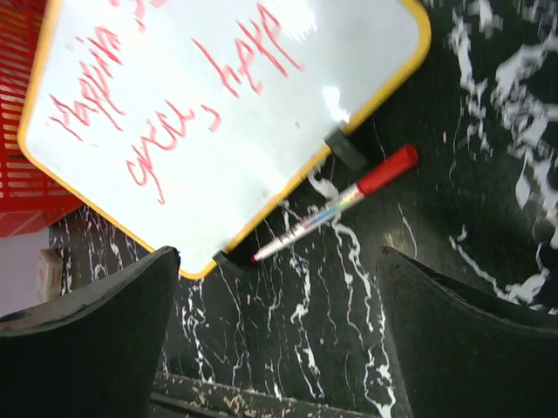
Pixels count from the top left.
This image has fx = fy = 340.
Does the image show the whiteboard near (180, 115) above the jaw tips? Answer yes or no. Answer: Yes.
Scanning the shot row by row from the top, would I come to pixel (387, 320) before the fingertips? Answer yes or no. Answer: No.
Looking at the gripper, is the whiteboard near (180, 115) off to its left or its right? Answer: Left.
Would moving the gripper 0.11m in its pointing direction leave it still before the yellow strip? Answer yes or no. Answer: Yes.
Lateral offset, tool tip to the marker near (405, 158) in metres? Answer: Right by 0.079m.
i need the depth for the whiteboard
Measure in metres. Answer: 0.250m.
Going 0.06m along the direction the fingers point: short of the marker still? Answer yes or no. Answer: Yes.
